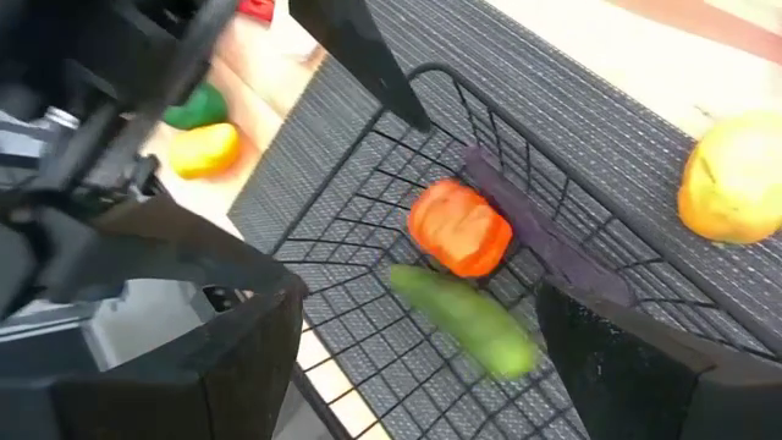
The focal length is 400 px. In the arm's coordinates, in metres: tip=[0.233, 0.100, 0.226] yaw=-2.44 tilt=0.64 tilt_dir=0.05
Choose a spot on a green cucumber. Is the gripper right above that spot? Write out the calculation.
Green cucumber: at (462, 312)
Where the gripper would land: (552, 249)
Error right in the picture ~ -0.048 m
Error up in the picture ~ -0.042 m
Picture right, in the arm's axes = (cos(yaw), sin(yaw)) = (cos(-2.44), sin(-2.44)) = (-0.764, -0.645)
Picture up, in the arm's axes = (-sin(yaw), cos(yaw)) = (0.645, -0.764)
Move = error right * picture right + error up * picture up = -0.048 * (-0.764, -0.645) + (-0.042) * (0.645, -0.764) = (0.010, 0.063) m
Target = tip + move = (0.233, 0.100) + (0.010, 0.063) = (0.243, 0.163) m
Length of the move = sqrt(0.010**2 + 0.063**2) = 0.064 m
Lined up (within 0.02 m)? 0.064 >= 0.02, so no
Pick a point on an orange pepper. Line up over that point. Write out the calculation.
Orange pepper: at (460, 231)
Where the gripper would land: (552, 249)
Error right in the picture ~ -0.056 m
Error up in the picture ~ 0.014 m
Picture right, in the arm's axes = (cos(yaw), sin(yaw)) = (cos(-2.44), sin(-2.44)) = (-0.764, -0.645)
Picture up, in the arm's axes = (-sin(yaw), cos(yaw)) = (0.645, -0.764)
Move = error right * picture right + error up * picture up = -0.056 * (-0.764, -0.645) + 0.014 * (0.645, -0.764) = (0.052, 0.025) m
Target = tip + move = (0.233, 0.100) + (0.052, 0.025) = (0.285, 0.125) m
Length of the move = sqrt(0.052**2 + 0.025**2) = 0.058 m
Already lined up (within 0.02 m)? 0.058 >= 0.02, so no
